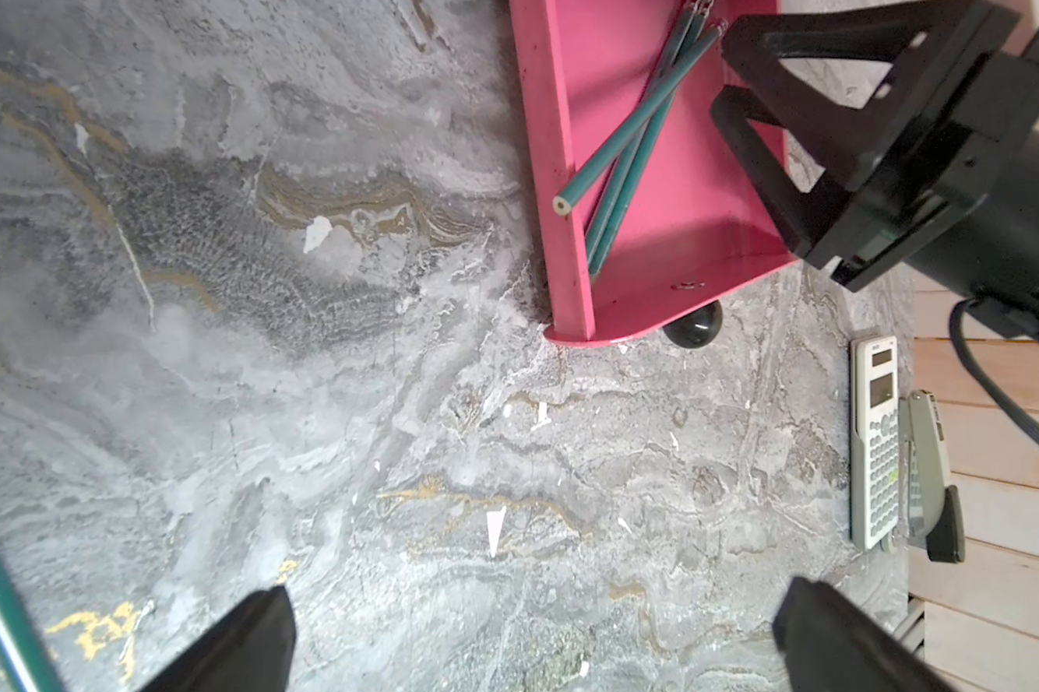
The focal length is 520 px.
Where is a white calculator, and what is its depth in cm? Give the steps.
Location: (875, 353)
Opposite edges: (875, 337), (875, 542)
Apparent size = 542 - 337 = 205 px
Actual size ~ 16.8 cm
Distance from the camera = focal length * actual size / apparent size = 520 * 16.8 / 205 = 42.6 cm
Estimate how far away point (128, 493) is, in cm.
14.2
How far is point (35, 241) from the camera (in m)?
0.130
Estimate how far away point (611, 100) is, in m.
0.238
